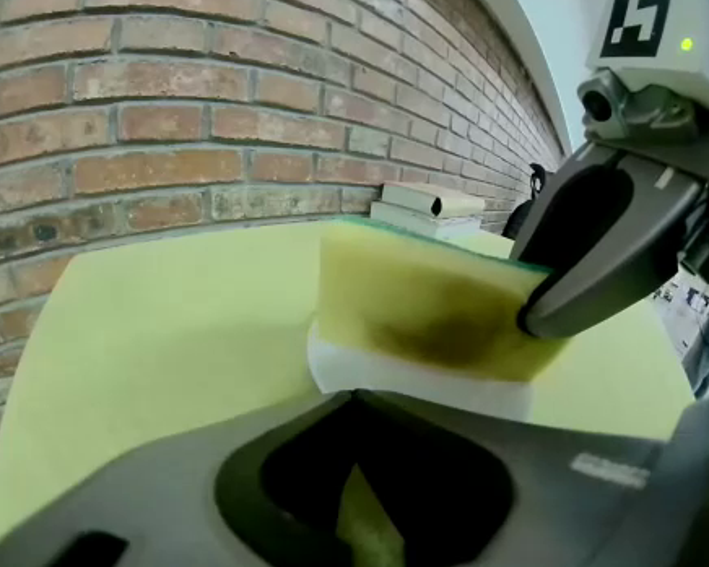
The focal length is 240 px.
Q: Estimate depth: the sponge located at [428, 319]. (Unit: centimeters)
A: 12.4 cm
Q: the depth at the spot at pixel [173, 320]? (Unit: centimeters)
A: 15.8 cm
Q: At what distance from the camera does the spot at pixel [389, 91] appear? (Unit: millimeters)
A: 423 mm
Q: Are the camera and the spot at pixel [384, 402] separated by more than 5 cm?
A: Yes
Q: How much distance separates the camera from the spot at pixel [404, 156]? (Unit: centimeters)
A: 53.1 cm
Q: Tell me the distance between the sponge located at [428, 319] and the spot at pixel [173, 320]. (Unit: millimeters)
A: 178 mm
